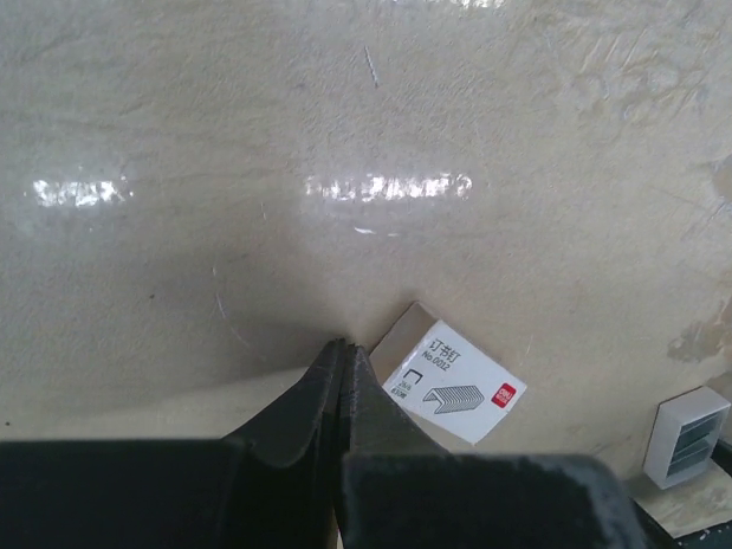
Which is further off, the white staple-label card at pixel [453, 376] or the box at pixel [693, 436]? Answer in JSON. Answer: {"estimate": "box"}
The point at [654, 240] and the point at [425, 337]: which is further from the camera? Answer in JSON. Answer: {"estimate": "point at [654, 240]"}
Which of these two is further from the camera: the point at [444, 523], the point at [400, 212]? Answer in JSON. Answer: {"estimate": "point at [400, 212]"}
